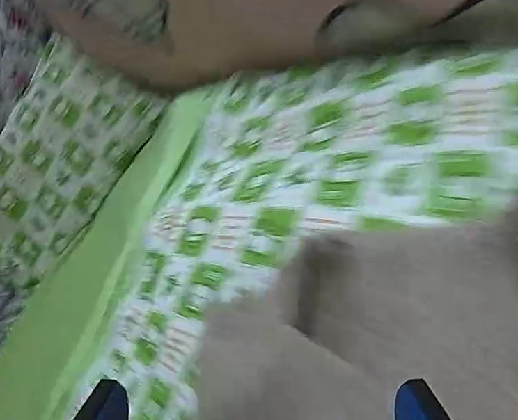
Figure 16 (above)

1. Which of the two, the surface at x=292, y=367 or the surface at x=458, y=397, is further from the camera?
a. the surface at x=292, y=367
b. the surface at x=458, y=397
a
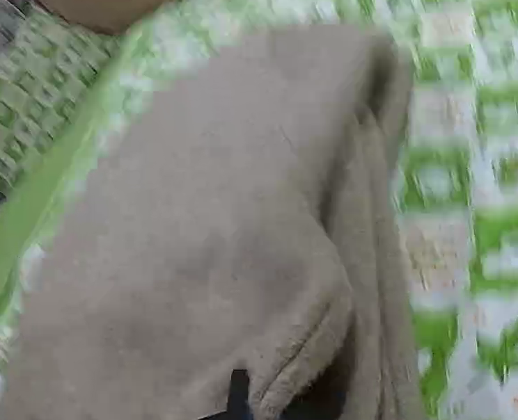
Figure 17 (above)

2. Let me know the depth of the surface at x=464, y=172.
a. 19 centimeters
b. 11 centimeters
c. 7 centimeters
a
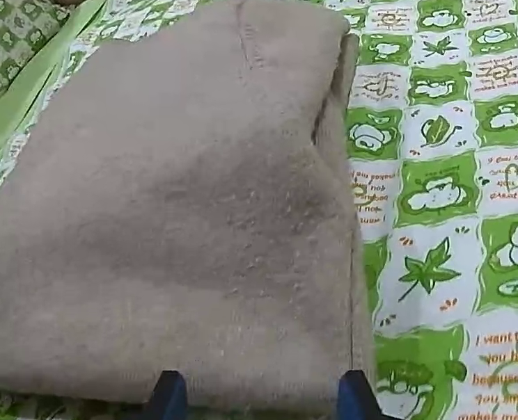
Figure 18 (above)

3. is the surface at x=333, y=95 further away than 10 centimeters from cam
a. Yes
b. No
a
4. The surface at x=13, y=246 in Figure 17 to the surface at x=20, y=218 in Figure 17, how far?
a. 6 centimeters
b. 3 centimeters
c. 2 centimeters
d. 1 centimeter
a
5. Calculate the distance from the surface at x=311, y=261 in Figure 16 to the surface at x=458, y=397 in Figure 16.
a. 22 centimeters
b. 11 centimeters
b
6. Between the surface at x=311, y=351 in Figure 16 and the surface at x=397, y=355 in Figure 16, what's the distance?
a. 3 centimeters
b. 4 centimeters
b
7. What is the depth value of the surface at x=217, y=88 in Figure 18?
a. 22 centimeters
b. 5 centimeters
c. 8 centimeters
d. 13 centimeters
a
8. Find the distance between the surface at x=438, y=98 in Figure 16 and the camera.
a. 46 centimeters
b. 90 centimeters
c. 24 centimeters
c
